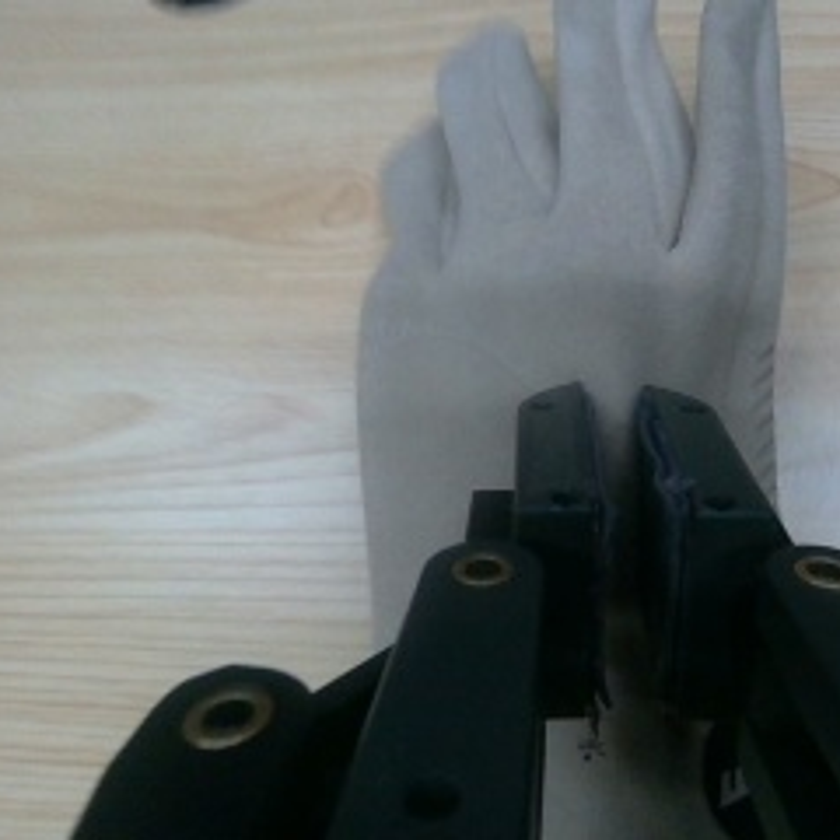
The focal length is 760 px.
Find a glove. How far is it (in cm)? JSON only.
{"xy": [582, 264], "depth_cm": 15.1}
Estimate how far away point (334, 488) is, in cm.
16.2
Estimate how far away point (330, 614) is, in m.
0.15
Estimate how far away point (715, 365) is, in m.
0.15
